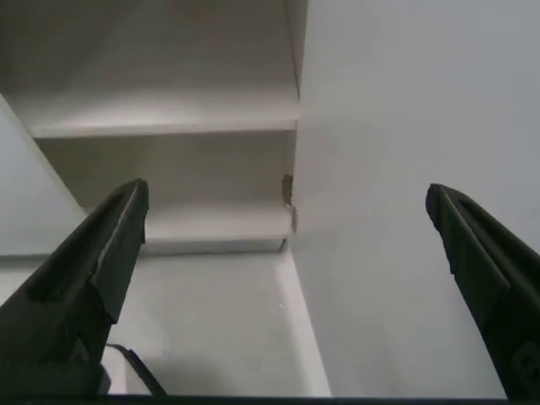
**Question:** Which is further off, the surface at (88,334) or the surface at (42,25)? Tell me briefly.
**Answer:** The surface at (42,25) is further.

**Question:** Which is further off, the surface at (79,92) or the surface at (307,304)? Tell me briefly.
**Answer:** The surface at (307,304) is further.

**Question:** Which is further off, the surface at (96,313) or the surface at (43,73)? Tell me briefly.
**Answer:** The surface at (43,73) is further.

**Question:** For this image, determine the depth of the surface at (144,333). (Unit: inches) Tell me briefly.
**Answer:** It's about 27.7 inches away.

